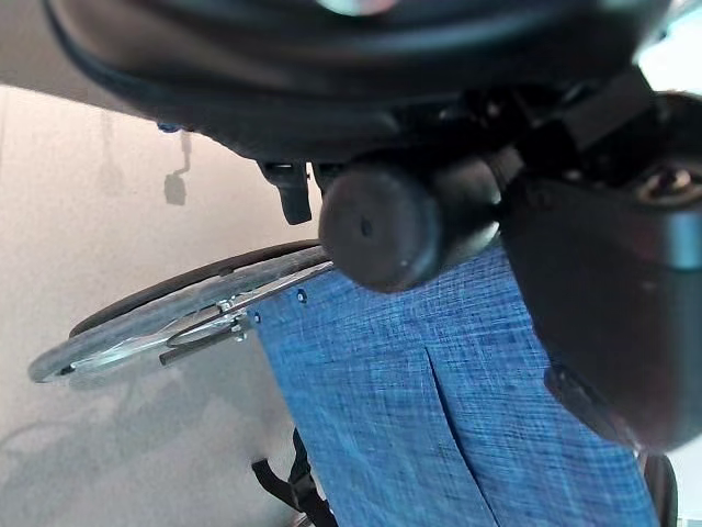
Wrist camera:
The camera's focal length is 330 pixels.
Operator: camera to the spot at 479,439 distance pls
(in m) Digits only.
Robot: 0.205
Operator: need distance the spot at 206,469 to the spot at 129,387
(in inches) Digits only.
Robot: 7.6
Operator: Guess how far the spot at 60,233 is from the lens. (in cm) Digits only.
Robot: 54.0
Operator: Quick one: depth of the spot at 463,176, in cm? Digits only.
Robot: 6.0
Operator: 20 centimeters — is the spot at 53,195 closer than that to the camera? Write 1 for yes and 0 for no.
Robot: 0
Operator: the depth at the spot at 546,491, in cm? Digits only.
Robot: 18.3
